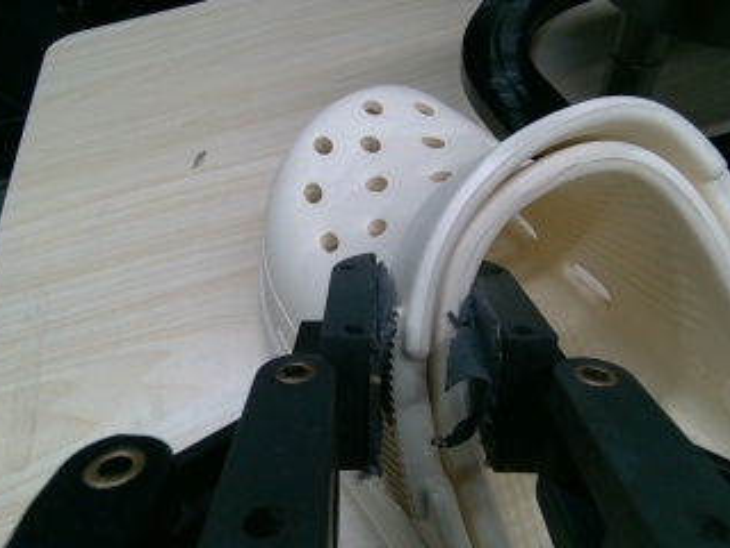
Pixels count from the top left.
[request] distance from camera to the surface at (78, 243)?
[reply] Maybe 25.3cm.
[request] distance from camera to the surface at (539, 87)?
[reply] Maybe 26.8cm.
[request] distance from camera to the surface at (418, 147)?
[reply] Maybe 16.2cm.
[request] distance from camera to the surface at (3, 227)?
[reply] Maybe 26.8cm.
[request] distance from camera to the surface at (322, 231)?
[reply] Maybe 14.3cm.
